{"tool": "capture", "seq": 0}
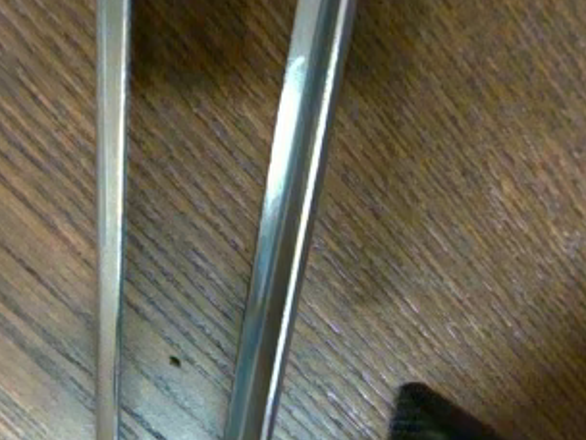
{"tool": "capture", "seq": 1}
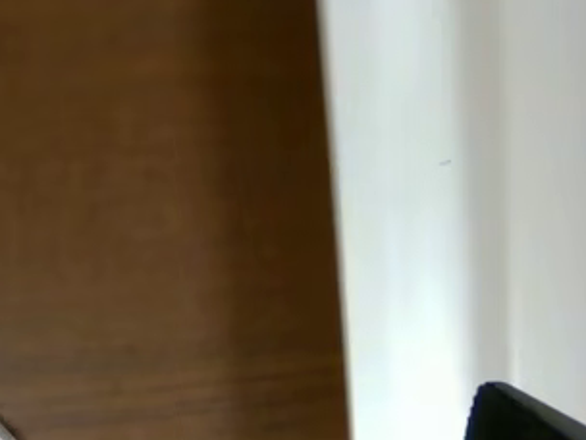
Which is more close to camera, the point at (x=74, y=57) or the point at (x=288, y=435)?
The point at (x=74, y=57) is nearer.

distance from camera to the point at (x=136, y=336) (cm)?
About 25.1 cm.

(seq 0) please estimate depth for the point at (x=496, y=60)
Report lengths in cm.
Depth: 11.2 cm.

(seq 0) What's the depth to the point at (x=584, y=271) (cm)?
12.6 cm.

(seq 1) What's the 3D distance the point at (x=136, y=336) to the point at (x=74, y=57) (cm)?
I get 11.4 cm.

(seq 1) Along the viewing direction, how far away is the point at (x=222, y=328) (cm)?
25.6 cm.

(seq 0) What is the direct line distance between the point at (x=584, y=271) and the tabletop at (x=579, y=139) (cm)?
I get 2.5 cm.

